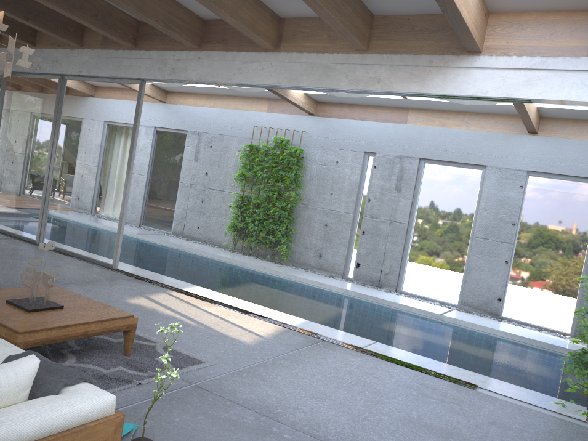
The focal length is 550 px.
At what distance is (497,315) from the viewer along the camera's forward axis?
908cm

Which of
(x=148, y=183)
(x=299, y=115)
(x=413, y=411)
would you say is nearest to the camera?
(x=413, y=411)

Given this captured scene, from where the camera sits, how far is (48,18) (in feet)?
25.1

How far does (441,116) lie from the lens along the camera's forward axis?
9.78 metres

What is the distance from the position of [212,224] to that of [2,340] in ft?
30.6

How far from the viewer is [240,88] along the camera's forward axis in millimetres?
10543

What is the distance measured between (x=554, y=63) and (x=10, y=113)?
27.8ft

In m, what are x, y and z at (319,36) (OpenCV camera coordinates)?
(0.29, -2.04, 6.06)

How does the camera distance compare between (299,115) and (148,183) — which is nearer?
(299,115)

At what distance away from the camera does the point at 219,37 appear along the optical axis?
6.80 meters

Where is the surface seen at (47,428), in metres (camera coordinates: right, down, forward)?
(-1.00, 0.84, 2.21)

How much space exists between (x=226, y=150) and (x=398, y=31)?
23.1ft

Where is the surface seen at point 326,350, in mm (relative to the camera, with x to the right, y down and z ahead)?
(334, 1334, 5604)

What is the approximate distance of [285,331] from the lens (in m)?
6.07

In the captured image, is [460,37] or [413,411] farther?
[460,37]

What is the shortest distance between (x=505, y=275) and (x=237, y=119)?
6391mm

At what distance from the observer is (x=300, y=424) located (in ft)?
12.3

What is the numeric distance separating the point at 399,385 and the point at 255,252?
7.00 m

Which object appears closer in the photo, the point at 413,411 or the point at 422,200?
the point at 413,411

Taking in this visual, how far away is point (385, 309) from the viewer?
8.63m

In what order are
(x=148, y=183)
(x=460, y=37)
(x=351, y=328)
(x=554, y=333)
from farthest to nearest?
(x=148, y=183)
(x=554, y=333)
(x=351, y=328)
(x=460, y=37)

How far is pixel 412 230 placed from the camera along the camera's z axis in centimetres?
993

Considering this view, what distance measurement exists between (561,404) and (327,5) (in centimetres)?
403
